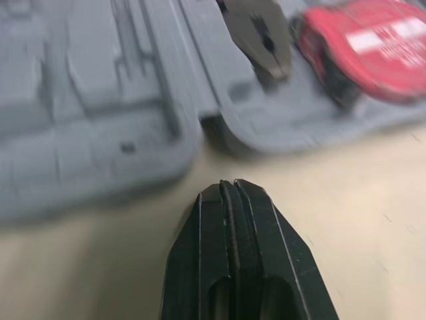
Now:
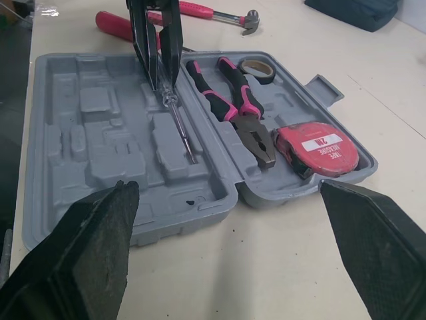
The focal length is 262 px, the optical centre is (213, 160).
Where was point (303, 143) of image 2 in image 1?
[350, 37]
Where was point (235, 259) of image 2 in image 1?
hidden
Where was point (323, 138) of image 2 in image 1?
[392, 27]
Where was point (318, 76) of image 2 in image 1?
out of view
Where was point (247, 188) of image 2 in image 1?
[224, 123]
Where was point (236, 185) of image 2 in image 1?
[204, 116]
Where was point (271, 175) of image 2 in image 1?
[282, 100]
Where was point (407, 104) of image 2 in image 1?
out of view
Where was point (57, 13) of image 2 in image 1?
out of view
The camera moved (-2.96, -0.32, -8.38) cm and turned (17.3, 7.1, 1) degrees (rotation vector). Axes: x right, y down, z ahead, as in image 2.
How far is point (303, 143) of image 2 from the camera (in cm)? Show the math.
Same point in image 1: (350, 37)
Lens distortion: small
Without the rotation = (350, 37) rotated by (-17.3, -7.1, -1) degrees = (300, 126)
Disparity in y = 126 − 143 = -17 px
Pixels from centre = 126 − 160 = -34 px
Depth = (focal length × move down − pixels from centre × move ahead) / disparity = (262 × (-0.32) − (-34) × (-8.38)) / (-17) = (-83.84 − 284.92) / (-17) = -368.76 / (-17) = 21.7 cm
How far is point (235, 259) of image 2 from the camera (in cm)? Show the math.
Same point in image 1: hidden, so can't triangulate
Depth by eye ≈ 15.3 cm
